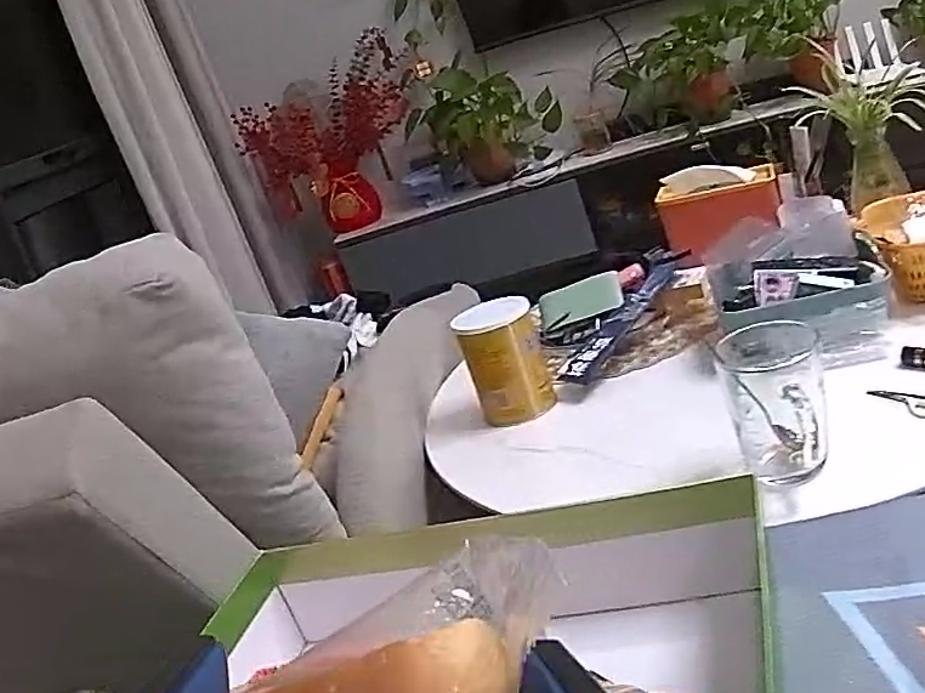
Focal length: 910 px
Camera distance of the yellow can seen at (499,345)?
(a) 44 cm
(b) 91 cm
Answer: (b) 91 cm
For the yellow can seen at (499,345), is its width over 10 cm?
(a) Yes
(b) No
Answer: (b) No
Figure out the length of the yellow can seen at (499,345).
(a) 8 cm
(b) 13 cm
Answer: (b) 13 cm
